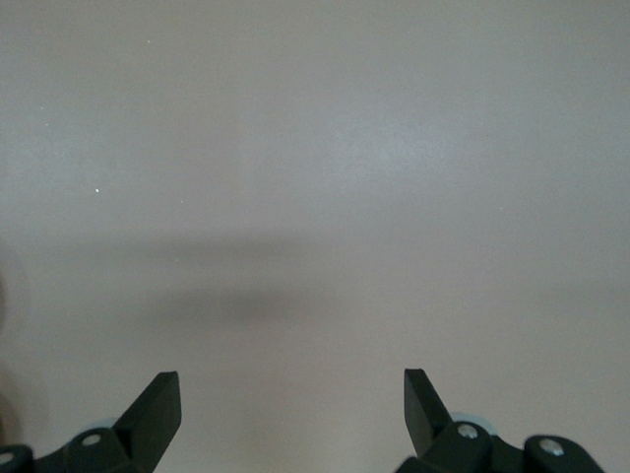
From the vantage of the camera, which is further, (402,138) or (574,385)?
(574,385)

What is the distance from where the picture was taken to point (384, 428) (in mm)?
572

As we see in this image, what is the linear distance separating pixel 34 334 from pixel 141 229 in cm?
23.0

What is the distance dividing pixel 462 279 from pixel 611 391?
0.29m

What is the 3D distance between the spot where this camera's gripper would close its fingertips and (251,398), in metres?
0.45

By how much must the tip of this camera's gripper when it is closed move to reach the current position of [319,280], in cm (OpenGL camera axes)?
(1.4, 0.0, -37.8)

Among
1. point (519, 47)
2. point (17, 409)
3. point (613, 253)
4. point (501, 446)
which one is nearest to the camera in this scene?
point (501, 446)

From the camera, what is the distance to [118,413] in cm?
57.1

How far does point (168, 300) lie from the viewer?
1.797ft

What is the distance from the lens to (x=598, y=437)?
570 millimetres

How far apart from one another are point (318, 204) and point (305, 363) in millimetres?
233

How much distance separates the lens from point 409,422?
142 millimetres

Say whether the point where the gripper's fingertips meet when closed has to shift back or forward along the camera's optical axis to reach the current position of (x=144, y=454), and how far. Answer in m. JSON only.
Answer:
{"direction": "back", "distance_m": 0.045}

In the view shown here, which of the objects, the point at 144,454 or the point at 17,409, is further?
the point at 17,409

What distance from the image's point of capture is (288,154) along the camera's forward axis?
0.52 meters

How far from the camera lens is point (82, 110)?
0.51 m

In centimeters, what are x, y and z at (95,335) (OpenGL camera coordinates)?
(-32.6, -14.3, -55.6)

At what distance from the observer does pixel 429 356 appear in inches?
21.87

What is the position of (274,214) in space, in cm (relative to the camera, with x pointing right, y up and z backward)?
(-6.0, 3.3, -53.0)

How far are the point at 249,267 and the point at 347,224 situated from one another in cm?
15.2

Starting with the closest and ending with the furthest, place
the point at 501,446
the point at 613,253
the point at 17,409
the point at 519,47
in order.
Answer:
the point at 501,446 → the point at 519,47 → the point at 613,253 → the point at 17,409

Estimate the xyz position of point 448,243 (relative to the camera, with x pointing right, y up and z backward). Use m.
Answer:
(0.183, -0.008, -0.533)

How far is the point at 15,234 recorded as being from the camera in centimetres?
53.7

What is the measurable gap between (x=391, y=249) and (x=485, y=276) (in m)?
0.14

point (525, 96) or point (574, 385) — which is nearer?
point (525, 96)

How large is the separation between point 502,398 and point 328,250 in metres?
0.34

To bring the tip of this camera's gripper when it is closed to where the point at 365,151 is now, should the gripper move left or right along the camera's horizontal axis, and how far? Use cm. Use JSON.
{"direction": "right", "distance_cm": 7.6}
